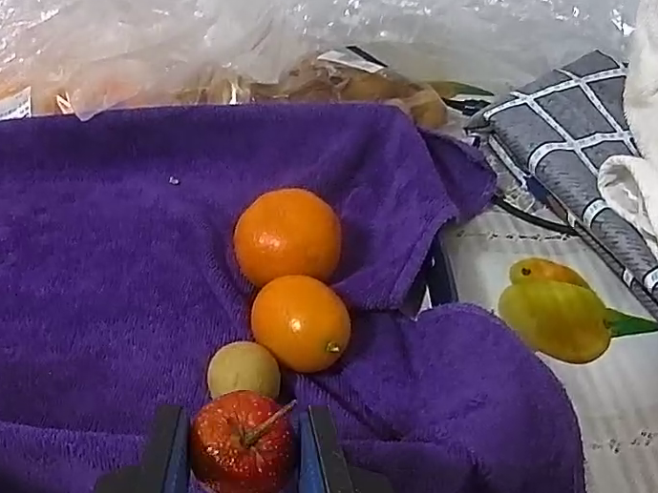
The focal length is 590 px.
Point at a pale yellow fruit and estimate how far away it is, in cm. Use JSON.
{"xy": [244, 372], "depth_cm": 18.2}
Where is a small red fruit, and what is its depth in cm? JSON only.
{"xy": [242, 446], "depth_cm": 10.8}
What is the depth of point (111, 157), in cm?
31.0
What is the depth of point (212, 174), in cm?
30.2
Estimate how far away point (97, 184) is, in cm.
30.9
